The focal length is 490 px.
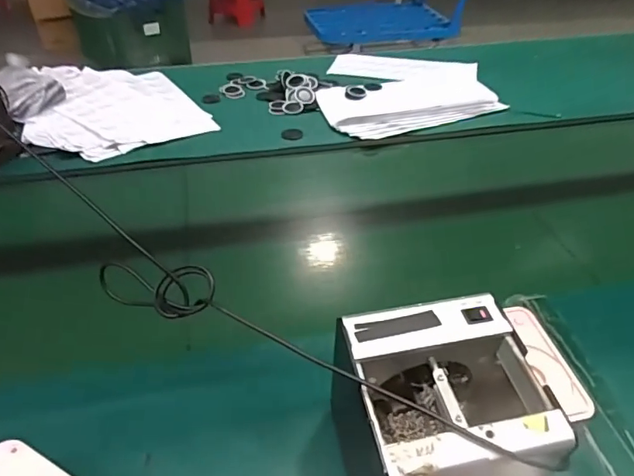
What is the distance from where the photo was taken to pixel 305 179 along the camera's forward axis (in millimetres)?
841

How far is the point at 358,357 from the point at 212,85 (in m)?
0.85

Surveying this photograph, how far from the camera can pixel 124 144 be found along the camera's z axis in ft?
2.70

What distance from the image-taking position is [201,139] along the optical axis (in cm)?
87.1

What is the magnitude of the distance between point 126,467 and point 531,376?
34.3 centimetres

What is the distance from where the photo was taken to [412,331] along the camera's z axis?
1.187ft

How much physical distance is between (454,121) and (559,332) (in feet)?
1.62

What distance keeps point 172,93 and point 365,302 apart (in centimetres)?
55.6

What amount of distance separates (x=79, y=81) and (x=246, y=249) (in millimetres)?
576

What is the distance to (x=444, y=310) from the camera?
0.37 meters

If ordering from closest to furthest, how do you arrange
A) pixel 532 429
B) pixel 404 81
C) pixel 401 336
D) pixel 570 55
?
pixel 532 429 → pixel 401 336 → pixel 404 81 → pixel 570 55

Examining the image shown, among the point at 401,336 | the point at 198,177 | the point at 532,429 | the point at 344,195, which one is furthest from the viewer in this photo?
the point at 344,195

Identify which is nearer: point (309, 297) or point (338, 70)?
point (309, 297)

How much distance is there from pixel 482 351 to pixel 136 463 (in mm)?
313

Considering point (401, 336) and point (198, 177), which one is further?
point (198, 177)

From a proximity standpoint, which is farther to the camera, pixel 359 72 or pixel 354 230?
pixel 359 72

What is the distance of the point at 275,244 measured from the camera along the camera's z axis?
29.46 inches

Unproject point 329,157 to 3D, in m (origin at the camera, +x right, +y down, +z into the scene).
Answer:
(0.021, -0.138, 0.845)

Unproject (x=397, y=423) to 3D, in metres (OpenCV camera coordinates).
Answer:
(0.069, 0.157, 0.415)

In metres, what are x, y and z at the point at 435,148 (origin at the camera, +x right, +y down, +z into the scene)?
(0.213, -0.161, 0.883)

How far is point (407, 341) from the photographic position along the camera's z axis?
0.36 meters

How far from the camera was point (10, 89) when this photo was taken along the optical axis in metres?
0.90

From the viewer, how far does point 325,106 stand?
93.5 cm
